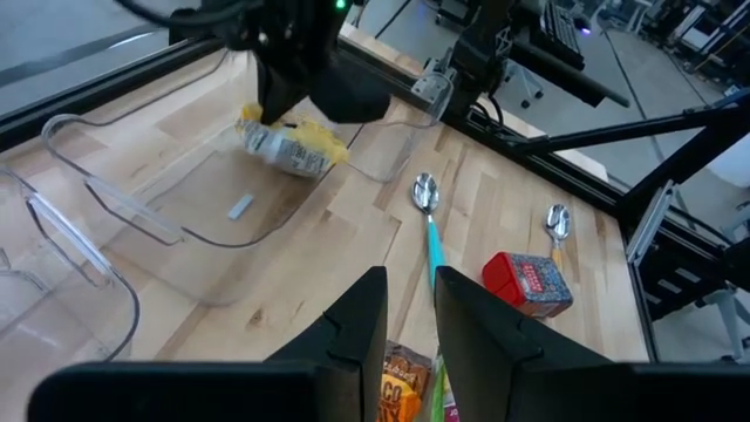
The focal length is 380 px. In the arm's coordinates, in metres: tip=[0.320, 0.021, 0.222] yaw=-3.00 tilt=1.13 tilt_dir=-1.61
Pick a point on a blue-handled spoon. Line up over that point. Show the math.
Blue-handled spoon: at (425, 195)
Where the gripper would land: below the image
Error right in the image ≈ 0.143 m
Error up in the image ≈ 0.310 m
Image right, in the arm's axes = (cos(yaw), sin(yaw)) = (cos(-3.00), sin(-3.00)) = (-0.990, -0.141)
Image up, in the arm's axes = (-sin(yaw), cos(yaw)) = (0.141, -0.990)
Move = error right · image right + error up · image up = 0.143 · (-0.990, -0.141) + 0.310 · (0.141, -0.990) = (-0.098, -0.327) m
New position = tip + move = (0.320, 0.021) + (-0.098, -0.327) = (0.222, -0.306) m
Distance to move = √((-0.098)² + (-0.327)²) = 0.341 m
Already lined up (within 0.02 m)? 0.341 ≥ 0.02, so no
